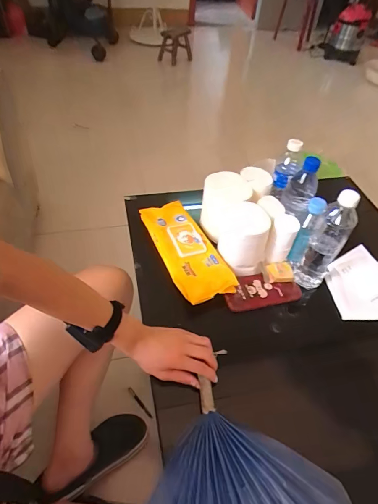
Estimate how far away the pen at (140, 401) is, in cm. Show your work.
Edges: (128, 387), (152, 418)
Real size across the view ≈ 11.0 cm
Apparent size = √((152 − 128)² + (418 − 387)²) = 39 px
Focal length ≈ 330 px
Distance from the camera = focal length × real size ÷ apparent size = 330 × 11.0 ÷ 39 = 93.1 cm
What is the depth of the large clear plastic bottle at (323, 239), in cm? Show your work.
Edges: (356, 191), (300, 286)
Real size across the view ≈ 21.8 cm
Apparent size = √((356 − 300)² + (286 − 191)²) = 110 px
Distance from the camera = focal length × real size ÷ apparent size = 330 × 21.8 ÷ 110 = 65.4 cm
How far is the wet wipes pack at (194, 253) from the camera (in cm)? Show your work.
Edges: (145, 208), (213, 298)
Real size across the view ≈ 25.2 cm
Apparent size = √((213 − 145)² + (298 − 208)²) = 113 px
Distance from the camera = focal length × real size ÷ apparent size = 330 × 25.2 ÷ 113 = 73.6 cm
